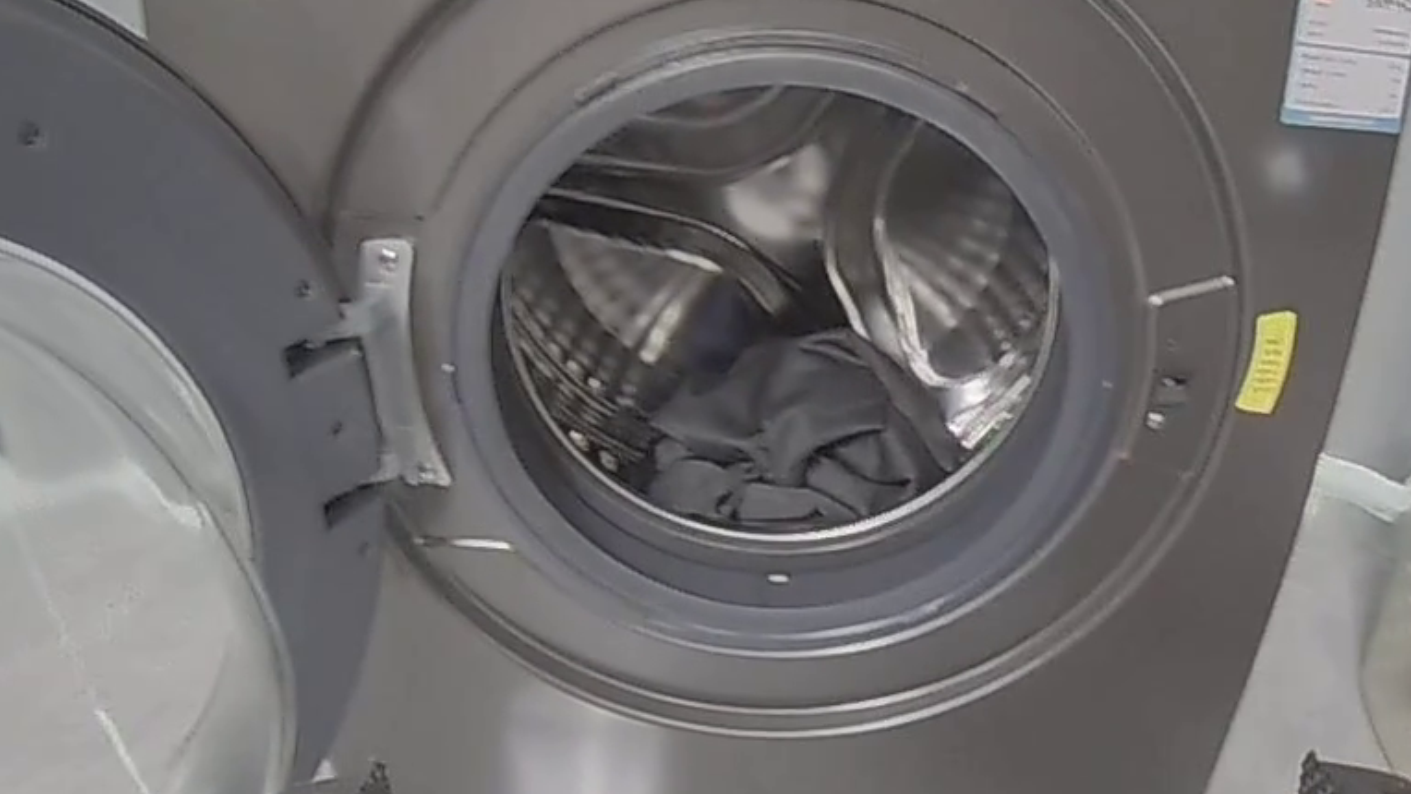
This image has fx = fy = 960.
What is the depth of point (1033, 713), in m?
0.547
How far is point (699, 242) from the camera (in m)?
0.736
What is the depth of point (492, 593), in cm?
50.8
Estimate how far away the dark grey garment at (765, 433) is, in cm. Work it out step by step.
Actual size ≈ 19.5 cm
Opposite edges: (654, 442), (941, 420)
Apparent size = √((941 − 654)² + (442 − 420)²) = 288 px
Depth = focal length × actual size ÷ apparent size = 960 × 19.5 ÷ 288 = 65.0 cm
